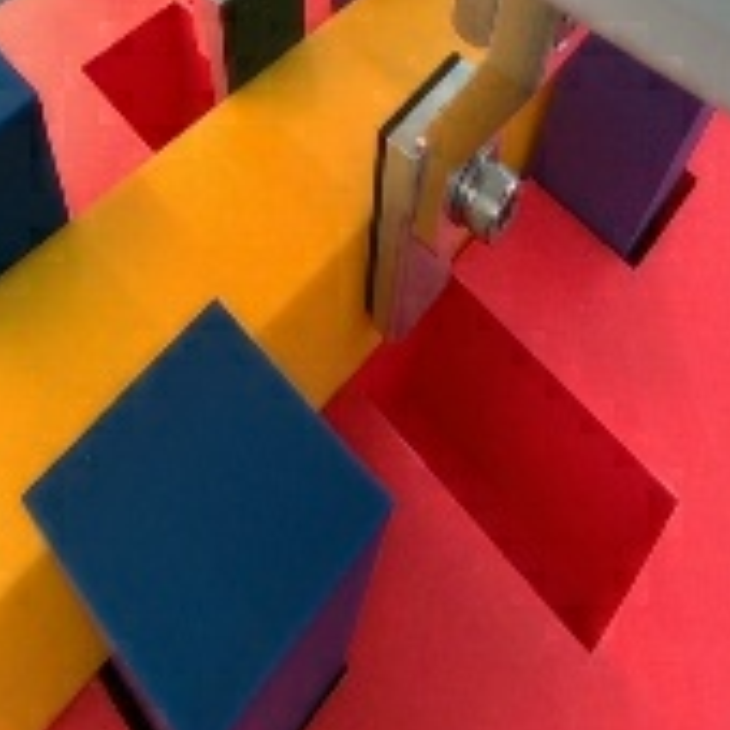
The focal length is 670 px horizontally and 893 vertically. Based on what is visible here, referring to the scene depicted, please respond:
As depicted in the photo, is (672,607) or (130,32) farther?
(130,32)

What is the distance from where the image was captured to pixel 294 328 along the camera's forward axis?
116 millimetres

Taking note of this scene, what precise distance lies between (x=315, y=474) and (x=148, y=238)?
51 millimetres

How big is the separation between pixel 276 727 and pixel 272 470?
1.16 inches

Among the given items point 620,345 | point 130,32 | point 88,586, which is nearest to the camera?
point 88,586

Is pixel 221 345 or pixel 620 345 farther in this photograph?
pixel 620 345

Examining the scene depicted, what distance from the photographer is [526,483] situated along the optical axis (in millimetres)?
182

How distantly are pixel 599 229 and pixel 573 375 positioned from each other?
3.3cm

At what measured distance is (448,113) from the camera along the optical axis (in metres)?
0.11

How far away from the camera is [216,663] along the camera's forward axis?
7.3cm

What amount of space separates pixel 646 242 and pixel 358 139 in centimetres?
8.8

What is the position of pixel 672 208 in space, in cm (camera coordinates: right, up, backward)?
(8.1, 3.1, -18.8)

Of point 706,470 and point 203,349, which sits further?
point 706,470

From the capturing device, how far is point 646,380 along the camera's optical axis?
0.16 m

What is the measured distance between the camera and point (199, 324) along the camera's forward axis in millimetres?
95

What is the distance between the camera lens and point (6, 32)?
0.18m

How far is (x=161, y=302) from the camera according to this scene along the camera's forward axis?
0.353 feet

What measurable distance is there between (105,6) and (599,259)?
146 mm

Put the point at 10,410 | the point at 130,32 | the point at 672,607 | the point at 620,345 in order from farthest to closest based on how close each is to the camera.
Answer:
the point at 130,32
the point at 620,345
the point at 672,607
the point at 10,410

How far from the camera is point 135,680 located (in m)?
0.07

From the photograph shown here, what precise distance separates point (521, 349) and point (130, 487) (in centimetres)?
10.2

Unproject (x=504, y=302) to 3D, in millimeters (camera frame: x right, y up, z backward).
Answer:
(32, 11, -162)

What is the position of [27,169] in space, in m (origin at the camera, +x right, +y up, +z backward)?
(-0.055, 0.024, -0.104)
